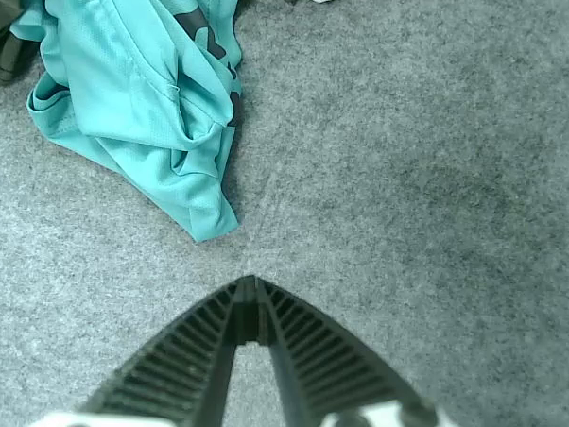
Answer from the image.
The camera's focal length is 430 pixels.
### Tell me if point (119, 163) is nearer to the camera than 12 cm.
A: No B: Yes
A

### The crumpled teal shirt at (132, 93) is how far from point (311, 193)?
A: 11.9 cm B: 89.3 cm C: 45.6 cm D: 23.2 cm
A

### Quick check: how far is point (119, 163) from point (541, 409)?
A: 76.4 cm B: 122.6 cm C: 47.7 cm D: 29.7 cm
D

